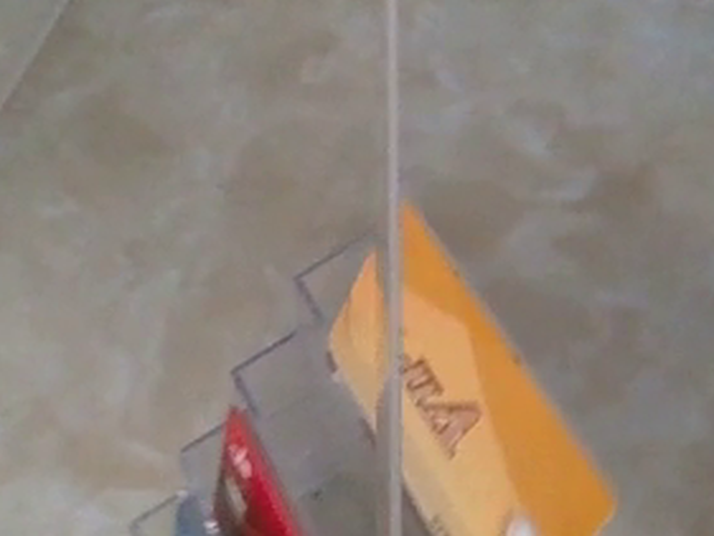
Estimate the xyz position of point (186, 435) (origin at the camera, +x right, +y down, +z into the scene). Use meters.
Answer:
(-0.056, 0.056, 0.330)

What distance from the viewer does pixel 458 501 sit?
211mm

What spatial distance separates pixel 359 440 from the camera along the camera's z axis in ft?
0.778

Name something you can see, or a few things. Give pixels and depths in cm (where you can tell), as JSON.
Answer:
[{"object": "thin card", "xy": [392, 339]}, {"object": "orange card", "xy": [461, 415], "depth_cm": 20.9}]

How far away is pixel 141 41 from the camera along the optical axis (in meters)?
0.440

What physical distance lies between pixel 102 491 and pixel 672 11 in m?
0.273

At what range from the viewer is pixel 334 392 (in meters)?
0.245

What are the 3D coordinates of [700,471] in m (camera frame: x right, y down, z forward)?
(0.101, 0.060, 0.288)

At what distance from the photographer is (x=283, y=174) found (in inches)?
15.09

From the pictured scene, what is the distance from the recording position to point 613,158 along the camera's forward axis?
35.5cm

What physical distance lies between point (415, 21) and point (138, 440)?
0.201 metres

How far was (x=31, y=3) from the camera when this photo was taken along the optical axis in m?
0.442

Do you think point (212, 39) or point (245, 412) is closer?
point (245, 412)

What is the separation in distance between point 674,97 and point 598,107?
27 millimetres

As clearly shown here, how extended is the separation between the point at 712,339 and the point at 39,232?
0.825 feet

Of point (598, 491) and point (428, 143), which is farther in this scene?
point (428, 143)

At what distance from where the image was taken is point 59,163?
1.349ft

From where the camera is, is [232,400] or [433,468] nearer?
[433,468]
